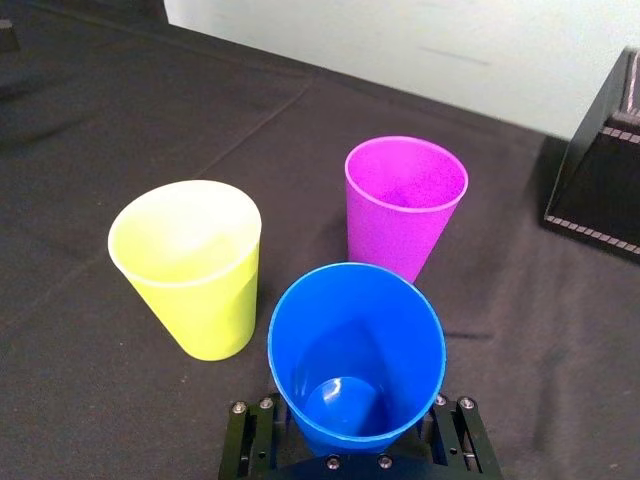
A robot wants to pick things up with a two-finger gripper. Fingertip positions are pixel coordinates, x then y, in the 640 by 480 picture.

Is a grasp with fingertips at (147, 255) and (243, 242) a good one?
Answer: No

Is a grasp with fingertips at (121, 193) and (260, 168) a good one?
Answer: No

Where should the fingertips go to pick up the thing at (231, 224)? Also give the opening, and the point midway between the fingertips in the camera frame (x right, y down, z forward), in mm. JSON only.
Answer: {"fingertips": [[105, 298], [282, 246]], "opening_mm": 85, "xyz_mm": [-60, 12, 190]}

